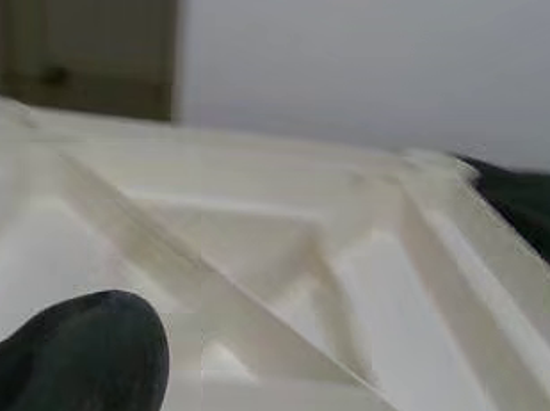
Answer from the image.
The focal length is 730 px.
Estimate the distance that separates the surface at (25, 349) and the surface at (141, 353). Give it in centimeters.
Answer: roughly 1.9 centimeters
Estimate the distance that separates the surface at (31, 346) and the surface at (130, 378). Give it in centimeters.
Answer: roughly 1.5 centimeters
Estimate the distance that separates the surface at (54, 408) and the surface at (146, 308). Give it in centimeters.
Answer: roughly 3.2 centimeters
